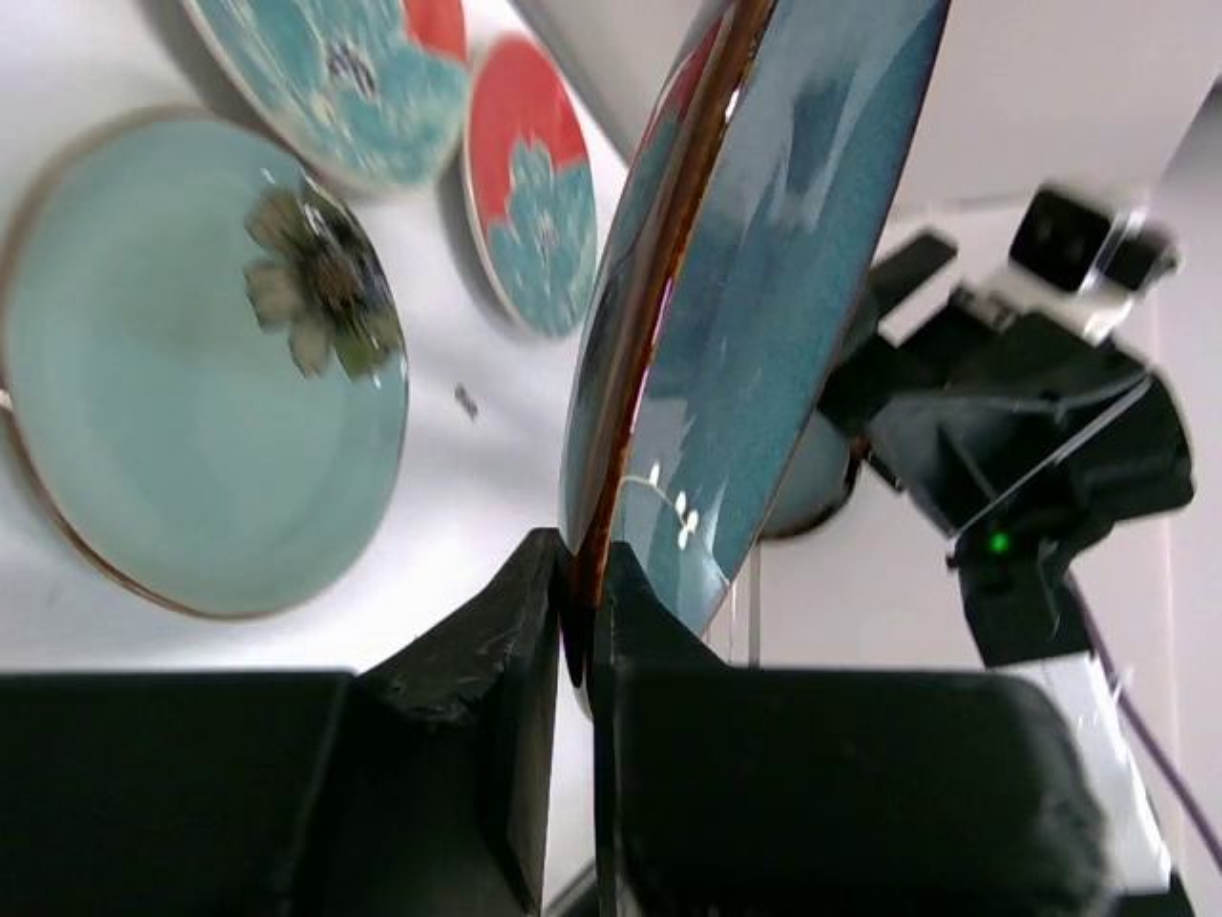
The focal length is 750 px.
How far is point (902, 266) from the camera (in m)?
0.355
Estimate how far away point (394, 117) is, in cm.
40.1
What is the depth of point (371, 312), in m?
0.381
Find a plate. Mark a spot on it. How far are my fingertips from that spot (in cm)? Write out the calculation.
Where the fingertips would meet: at (580, 549), depth ≈ 14.9 cm
Plate: at (205, 363), depth ≈ 29.8 cm
Ahead = object depth - fingertip depth = 29.8 - 14.9 = 14.9 cm
Right of the fingertips ≈ -15.6 cm
Down from the fingertips ≈ -5.7 cm
Total distance = sqrt(ahead^2 + right^2 + down^2) = sqrt(14.9^2 + (-15.6)^2 + (-5.7)^2) = 22.3 cm
